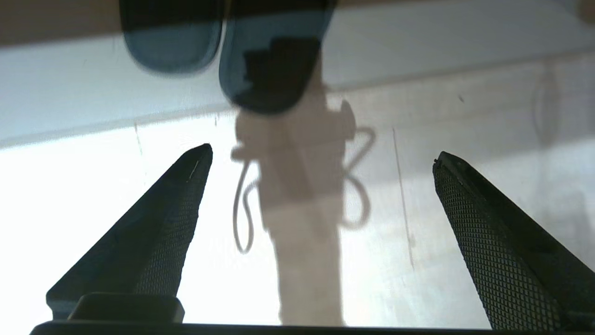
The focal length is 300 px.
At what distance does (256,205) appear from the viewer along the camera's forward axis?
0.378 m

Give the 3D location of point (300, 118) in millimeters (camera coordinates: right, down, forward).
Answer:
(3, -65, 380)

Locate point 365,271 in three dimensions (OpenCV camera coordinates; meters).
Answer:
(0.092, 0.139, 0.414)

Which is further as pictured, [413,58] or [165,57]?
[413,58]

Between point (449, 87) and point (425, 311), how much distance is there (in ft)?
1.051

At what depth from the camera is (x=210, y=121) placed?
359mm

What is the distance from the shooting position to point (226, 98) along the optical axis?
28.5 cm

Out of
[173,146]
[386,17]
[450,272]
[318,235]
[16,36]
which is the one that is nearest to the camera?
[16,36]

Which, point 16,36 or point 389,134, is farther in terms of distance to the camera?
point 389,134

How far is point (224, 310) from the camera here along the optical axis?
0.381 m

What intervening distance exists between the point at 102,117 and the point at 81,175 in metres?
0.110

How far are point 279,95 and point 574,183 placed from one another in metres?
0.499

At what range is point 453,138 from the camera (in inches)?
16.67

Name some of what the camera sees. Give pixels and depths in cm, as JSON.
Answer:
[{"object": "slippers", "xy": [272, 69], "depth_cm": 27.8}]

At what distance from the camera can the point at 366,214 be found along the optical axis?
408 mm

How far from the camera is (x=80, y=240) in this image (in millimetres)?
343

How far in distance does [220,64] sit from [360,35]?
0.474 ft

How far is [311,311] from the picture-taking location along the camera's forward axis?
40.4 cm
